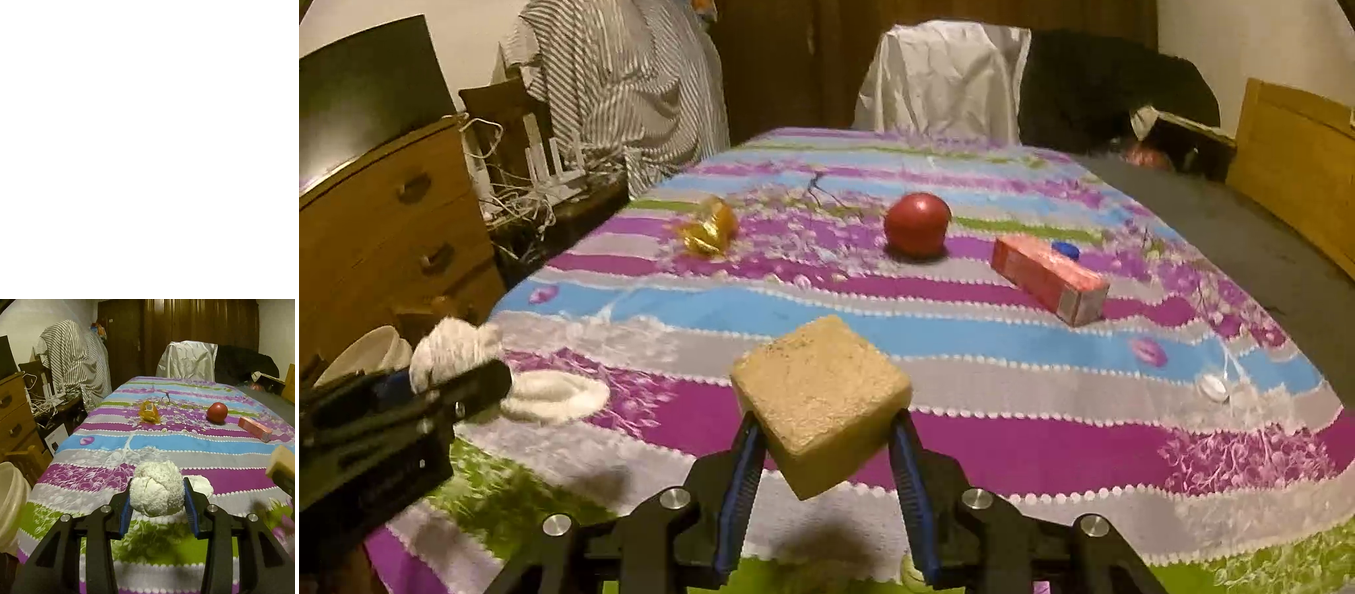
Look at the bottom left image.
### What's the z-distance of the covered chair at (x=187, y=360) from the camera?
About 1288 mm

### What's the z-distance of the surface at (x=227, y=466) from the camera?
About 249 mm

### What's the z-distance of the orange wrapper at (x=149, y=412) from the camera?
About 404 mm

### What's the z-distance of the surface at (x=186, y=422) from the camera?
About 411 mm

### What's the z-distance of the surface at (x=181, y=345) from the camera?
About 1264 mm

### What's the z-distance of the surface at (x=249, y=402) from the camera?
About 653 mm

